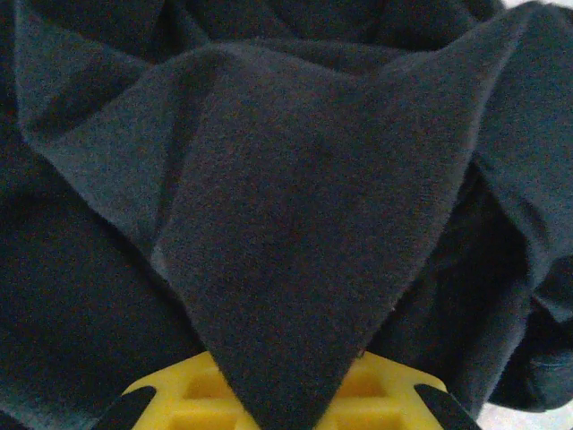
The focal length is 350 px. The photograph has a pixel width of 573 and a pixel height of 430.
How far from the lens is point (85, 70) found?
9.7 cm

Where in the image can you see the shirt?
(295, 223)

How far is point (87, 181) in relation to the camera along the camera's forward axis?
9.6 centimetres

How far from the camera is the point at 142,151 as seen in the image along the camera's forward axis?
0.293ft

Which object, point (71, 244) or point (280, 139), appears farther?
point (71, 244)

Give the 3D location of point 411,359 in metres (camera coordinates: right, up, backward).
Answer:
(0.047, -0.051, -0.125)

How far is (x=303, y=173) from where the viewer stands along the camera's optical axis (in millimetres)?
73

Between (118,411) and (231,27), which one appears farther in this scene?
(231,27)

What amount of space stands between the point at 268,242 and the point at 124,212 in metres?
0.046

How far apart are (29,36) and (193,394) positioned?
0.108 metres

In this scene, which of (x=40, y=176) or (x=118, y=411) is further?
(x=40, y=176)

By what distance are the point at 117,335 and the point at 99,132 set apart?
61 millimetres

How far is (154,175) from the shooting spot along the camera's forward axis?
87mm

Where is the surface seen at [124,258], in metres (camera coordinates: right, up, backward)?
(-0.051, -0.014, -0.113)

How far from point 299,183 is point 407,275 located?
2.8cm

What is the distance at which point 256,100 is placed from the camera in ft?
0.259

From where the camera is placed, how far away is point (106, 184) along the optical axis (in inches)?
3.70

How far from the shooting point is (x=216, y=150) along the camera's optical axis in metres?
0.078
